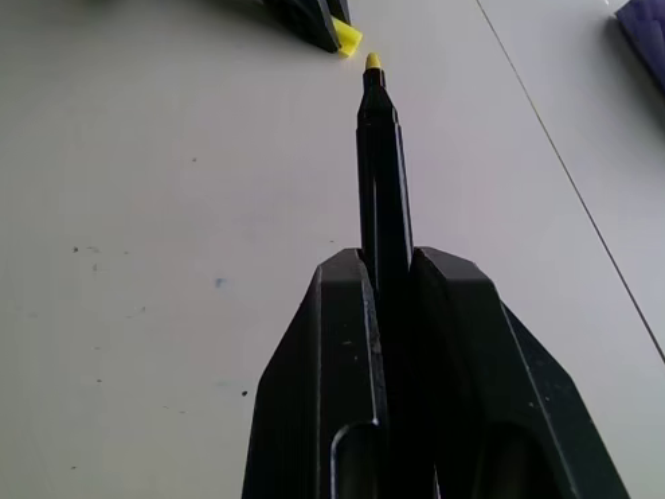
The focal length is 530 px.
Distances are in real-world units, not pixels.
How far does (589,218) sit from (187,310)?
201mm

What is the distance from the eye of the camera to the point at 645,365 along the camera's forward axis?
0.246m

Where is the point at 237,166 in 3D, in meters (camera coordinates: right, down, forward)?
(-0.040, -0.035, 0.218)

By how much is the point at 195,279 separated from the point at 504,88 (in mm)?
198

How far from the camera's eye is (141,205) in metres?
0.198

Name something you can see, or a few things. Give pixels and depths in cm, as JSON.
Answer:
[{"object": "marker", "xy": [384, 182], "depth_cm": 9.9}, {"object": "cap", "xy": [347, 41], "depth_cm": 26.0}]

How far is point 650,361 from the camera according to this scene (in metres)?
0.248

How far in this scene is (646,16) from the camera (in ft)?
1.072

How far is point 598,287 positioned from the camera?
25.5 centimetres

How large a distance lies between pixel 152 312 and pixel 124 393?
0.029 meters

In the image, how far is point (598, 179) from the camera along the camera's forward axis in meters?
0.283

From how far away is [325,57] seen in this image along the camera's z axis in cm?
25.7

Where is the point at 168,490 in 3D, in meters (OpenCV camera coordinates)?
(-0.051, 0.075, 0.165)

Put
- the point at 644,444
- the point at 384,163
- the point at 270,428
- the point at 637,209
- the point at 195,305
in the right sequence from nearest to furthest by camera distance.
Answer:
the point at 270,428 < the point at 384,163 < the point at 195,305 < the point at 644,444 < the point at 637,209

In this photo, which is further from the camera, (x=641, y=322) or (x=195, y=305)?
(x=641, y=322)

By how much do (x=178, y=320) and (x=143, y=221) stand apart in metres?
0.040

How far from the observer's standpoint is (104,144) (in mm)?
202

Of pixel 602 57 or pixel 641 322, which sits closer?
pixel 641 322
